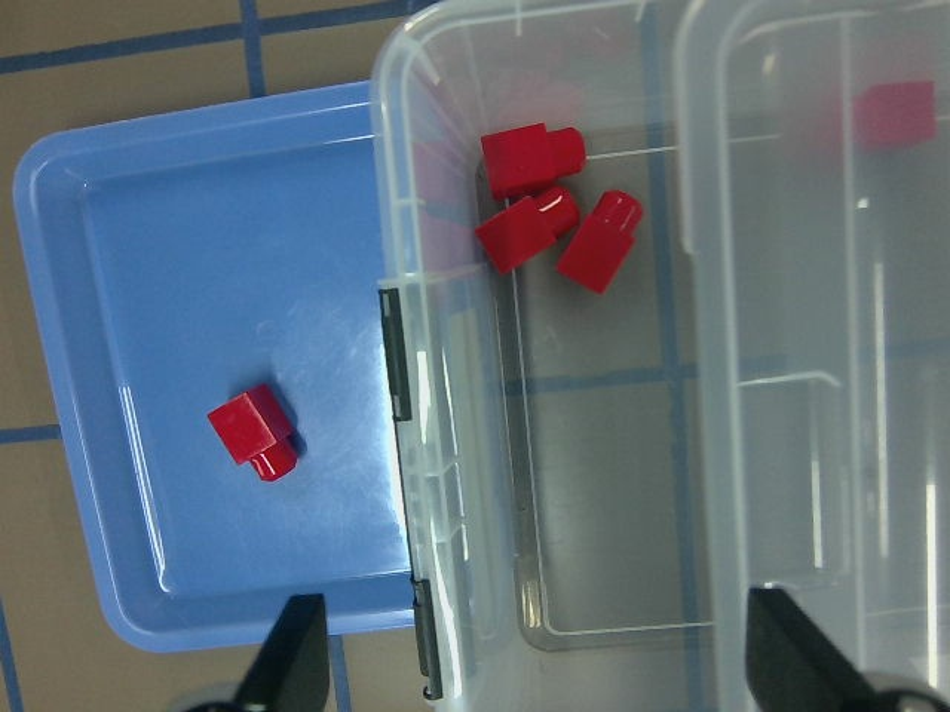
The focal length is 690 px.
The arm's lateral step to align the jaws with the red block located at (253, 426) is 6 inches left.
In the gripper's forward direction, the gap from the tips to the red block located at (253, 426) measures 10 inches.
